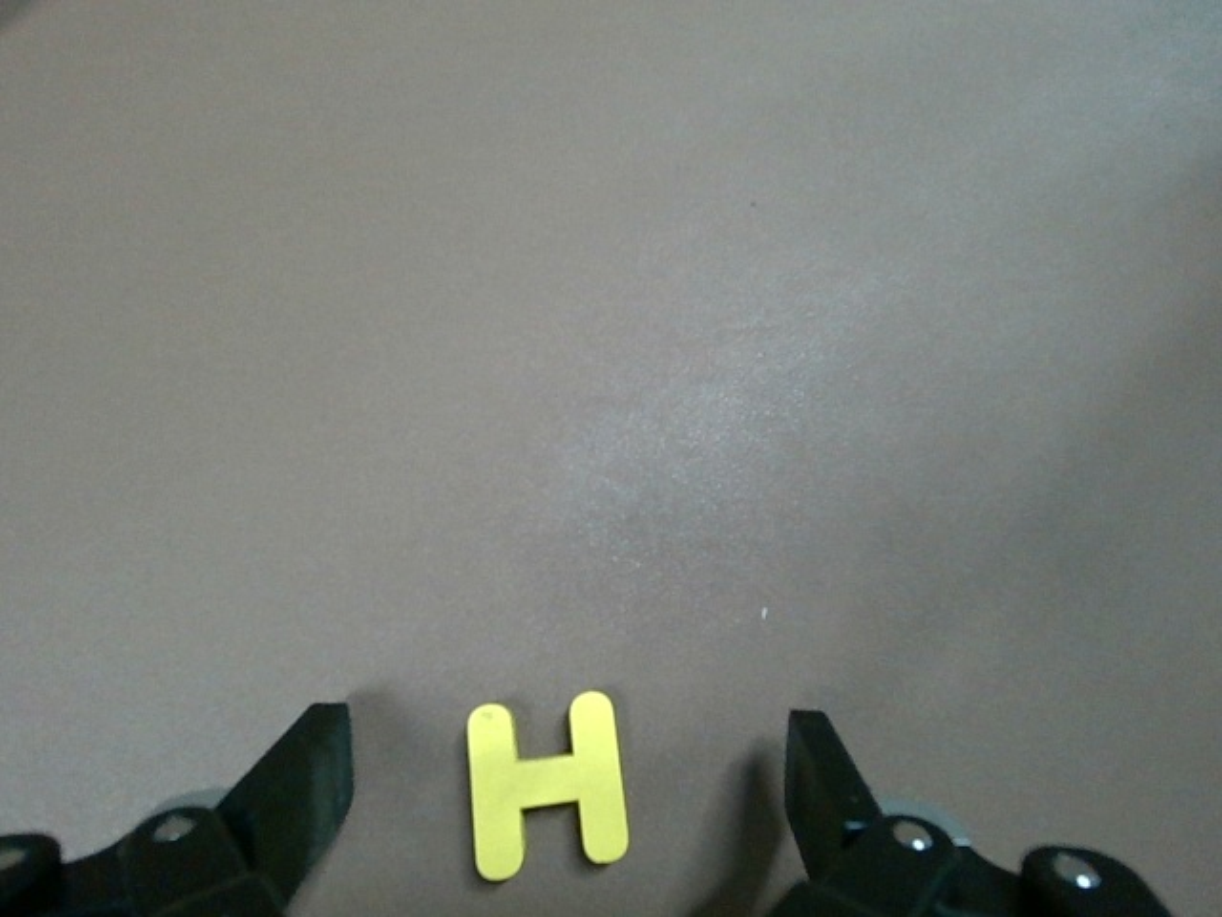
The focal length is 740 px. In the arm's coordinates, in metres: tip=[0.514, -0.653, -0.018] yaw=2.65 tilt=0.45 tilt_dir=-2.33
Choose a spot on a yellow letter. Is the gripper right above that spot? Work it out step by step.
Yellow letter: pixel (510, 784)
Spot straight below the gripper: (570, 746)
Error right in the picture ≈ -0.013 m
Error up in the picture ≈ -0.006 m
Picture right, in the arm's axes = (cos(yaw), sin(yaw)) = (cos(2.65), sin(2.65)) = (-0.882, 0.472)
Picture up, in the arm's axes = (-sin(yaw), cos(yaw)) = (-0.472, -0.882)
Move = error right * picture right + error up * picture up = -0.013 * (-0.882, 0.472) + (-0.006) * (-0.472, -0.882) = (0.014, -0.001) m
New position = tip + move = (0.514, -0.653) + (0.014, -0.001) = (0.528, -0.654) m
Distance to move = sqrt(0.014^2 + (-0.001)^2) = 0.014 m
Lined up (within 0.02 m)? 0.014 < 0.02, so yes
